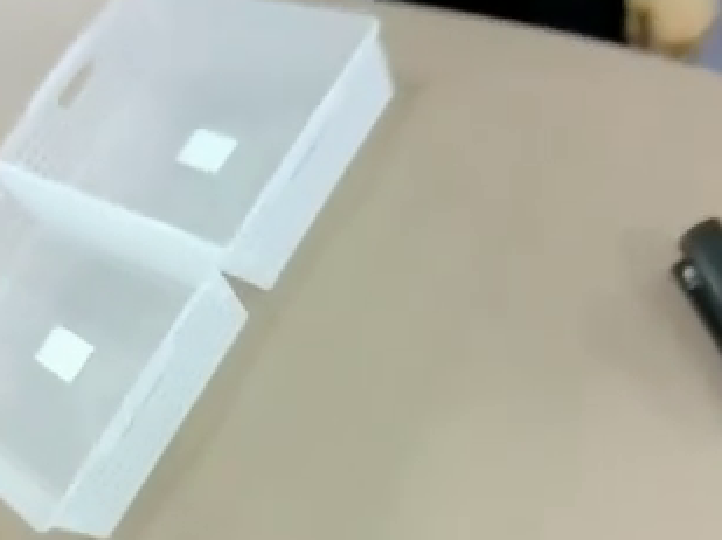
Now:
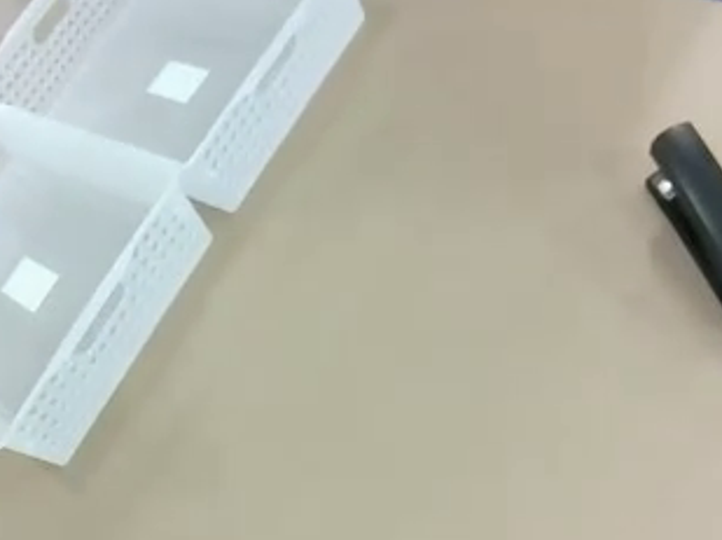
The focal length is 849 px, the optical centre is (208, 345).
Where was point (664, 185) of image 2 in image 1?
[689, 272]
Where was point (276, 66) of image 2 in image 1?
[311, 147]
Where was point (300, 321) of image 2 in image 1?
[338, 402]
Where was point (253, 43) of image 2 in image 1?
[281, 112]
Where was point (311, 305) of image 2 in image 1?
[349, 386]
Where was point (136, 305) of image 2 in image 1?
[178, 386]
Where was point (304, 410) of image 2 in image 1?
[345, 490]
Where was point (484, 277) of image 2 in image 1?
[517, 361]
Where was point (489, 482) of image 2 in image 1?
out of view
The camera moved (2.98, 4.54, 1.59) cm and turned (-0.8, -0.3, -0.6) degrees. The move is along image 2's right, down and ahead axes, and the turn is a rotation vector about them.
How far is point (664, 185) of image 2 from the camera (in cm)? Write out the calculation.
In image 1: (689, 272)
Lens distortion: too large to triangulate
Depth ≈ 43.9 cm
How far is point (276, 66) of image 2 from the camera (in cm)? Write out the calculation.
In image 1: (311, 147)
Lens distortion: too large to triangulate
Depth ≈ 55.6 cm
